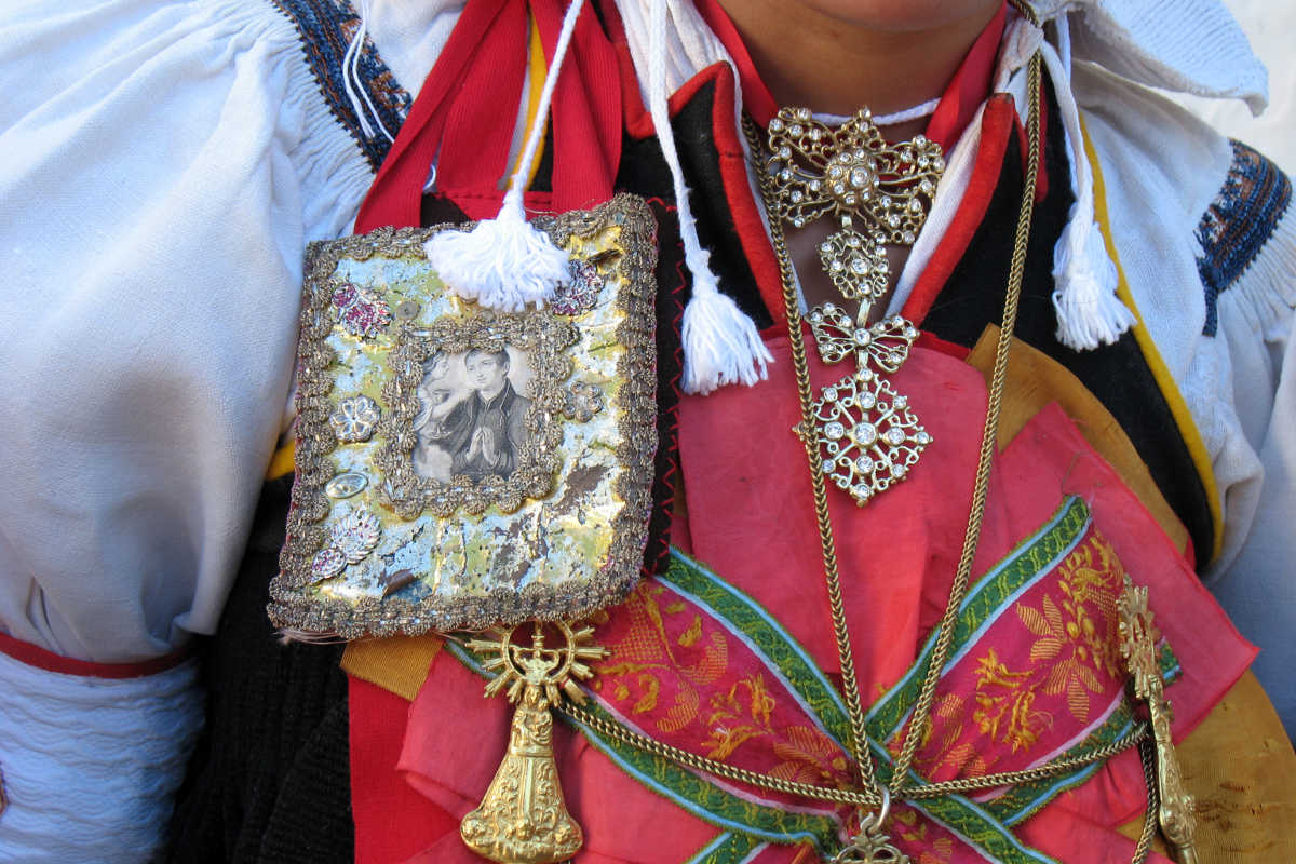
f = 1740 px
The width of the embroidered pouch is 14.5 cm.
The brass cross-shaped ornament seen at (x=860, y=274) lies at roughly 66.6 cm from the camera.
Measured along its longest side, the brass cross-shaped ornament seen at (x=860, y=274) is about 14.5 cm.
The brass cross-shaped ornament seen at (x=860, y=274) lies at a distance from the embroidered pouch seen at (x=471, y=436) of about 16.8 cm.
